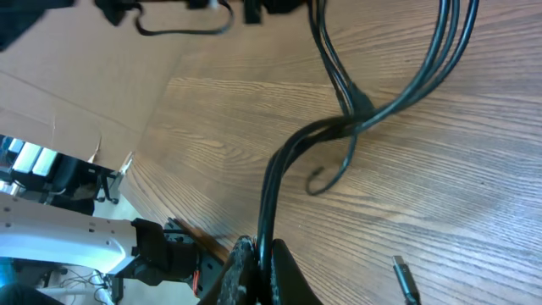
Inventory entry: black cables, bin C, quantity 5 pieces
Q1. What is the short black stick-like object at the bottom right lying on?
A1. The wood-grain surface

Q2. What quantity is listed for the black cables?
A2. The listed quantity is 5 pieces.

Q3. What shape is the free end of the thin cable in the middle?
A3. Curved like a hook

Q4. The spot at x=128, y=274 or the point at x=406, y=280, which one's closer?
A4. the point at x=406, y=280

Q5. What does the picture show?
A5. A tilted view of black cables held in front of a wood-grain surface, with white and black robot parts at the left.

